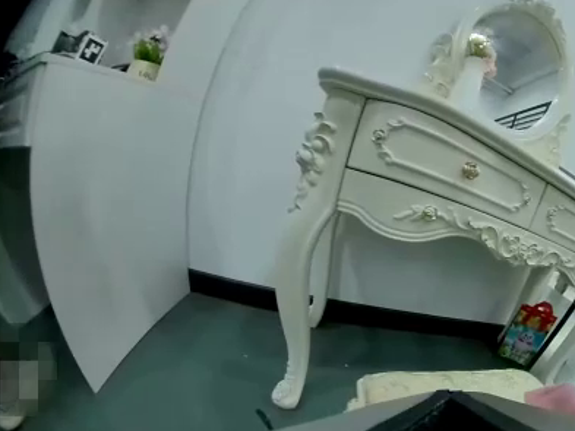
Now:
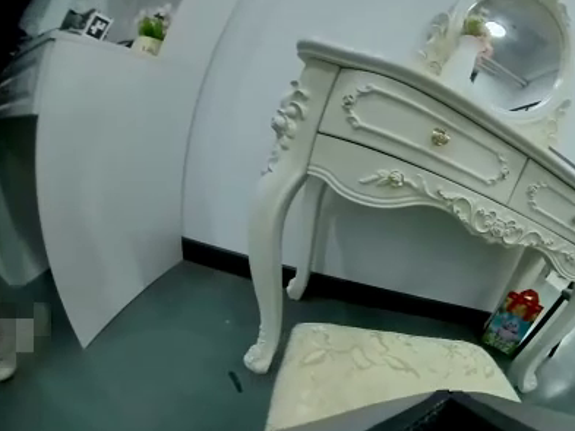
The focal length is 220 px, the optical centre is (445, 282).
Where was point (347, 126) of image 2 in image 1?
[379, 161]
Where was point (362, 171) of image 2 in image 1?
[395, 207]
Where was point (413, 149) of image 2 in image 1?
[444, 183]
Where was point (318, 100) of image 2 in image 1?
[345, 133]
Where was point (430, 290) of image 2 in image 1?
[445, 308]
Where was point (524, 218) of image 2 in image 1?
[544, 240]
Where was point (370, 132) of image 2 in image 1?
[403, 167]
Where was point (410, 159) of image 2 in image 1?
[442, 193]
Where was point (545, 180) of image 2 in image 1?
[562, 203]
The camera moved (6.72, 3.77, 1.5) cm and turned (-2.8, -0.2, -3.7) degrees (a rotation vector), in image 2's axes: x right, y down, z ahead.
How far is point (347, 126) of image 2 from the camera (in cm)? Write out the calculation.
Match in image 1: (379, 161)
Lens distortion: too large to triangulate
Estimated depth ≈ 30.1 cm
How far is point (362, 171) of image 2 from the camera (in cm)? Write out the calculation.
Match in image 1: (395, 207)
Lens distortion: too large to triangulate
Estimated depth ≈ 34.2 cm
